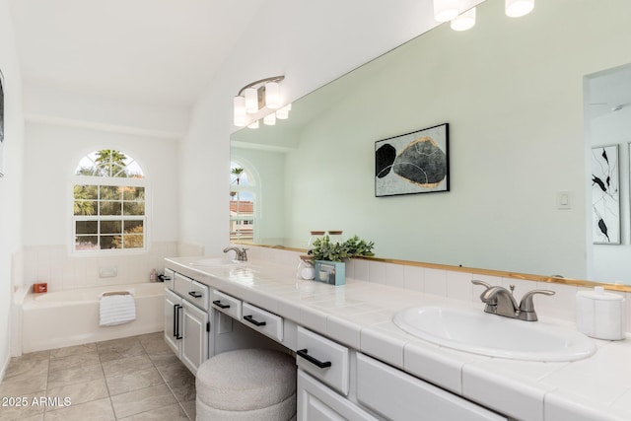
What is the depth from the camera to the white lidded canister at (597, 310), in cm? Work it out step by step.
Opposite edges: (600, 286), (600, 339)
Actual span across the view ≈ 14.1 cm
Apparent span = 339 − 286 = 53 px
Focal length ≈ 370 px
Depth = focal length × actual span ÷ apparent span = 370 × 14.1 ÷ 53 = 98.4 cm
